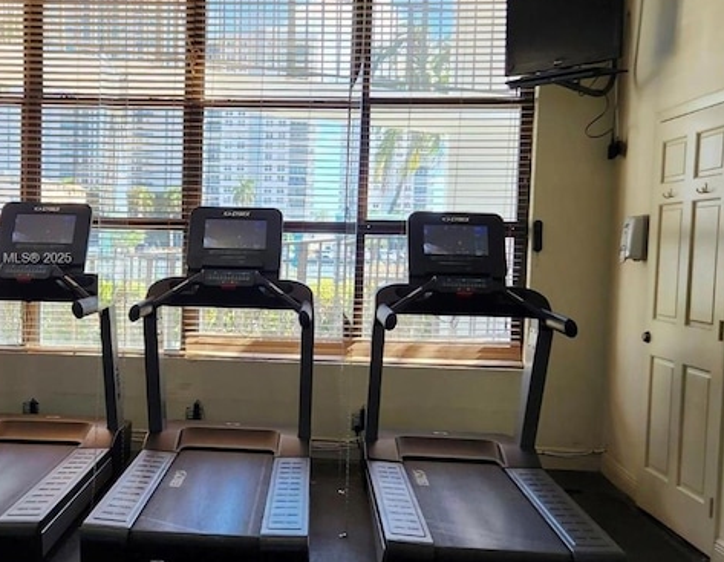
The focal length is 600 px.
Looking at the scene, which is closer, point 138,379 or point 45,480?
point 45,480

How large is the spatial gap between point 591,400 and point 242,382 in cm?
231

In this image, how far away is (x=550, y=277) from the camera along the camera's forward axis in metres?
3.94

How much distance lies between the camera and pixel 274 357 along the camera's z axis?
410 cm

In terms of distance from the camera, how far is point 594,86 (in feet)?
12.6

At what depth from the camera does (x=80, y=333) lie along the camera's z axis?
4.16m

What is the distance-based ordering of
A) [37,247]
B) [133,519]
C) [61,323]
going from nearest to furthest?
[133,519]
[37,247]
[61,323]

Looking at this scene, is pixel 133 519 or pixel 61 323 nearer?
pixel 133 519

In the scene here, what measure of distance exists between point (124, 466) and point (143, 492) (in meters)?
0.94

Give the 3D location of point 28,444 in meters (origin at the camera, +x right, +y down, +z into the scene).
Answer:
(-1.91, 0.94, 3.53)

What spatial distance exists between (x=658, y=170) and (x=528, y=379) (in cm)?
137

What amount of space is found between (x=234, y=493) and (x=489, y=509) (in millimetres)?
1190

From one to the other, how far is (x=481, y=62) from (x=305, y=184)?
143 centimetres

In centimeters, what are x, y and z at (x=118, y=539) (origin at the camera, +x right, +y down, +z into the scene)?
(-97, 103, 247)

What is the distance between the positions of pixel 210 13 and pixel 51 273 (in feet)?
6.57

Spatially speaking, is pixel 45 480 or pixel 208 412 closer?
pixel 45 480

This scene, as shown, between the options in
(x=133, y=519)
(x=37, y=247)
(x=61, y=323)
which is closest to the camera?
(x=133, y=519)

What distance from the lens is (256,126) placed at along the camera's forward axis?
4.05 m

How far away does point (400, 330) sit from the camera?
13.5 ft

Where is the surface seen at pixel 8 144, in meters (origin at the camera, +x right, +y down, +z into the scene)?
(-2.43, -0.94, 4.16)

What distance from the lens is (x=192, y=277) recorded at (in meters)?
3.39

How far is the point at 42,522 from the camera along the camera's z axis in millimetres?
2597

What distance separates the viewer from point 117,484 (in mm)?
2909
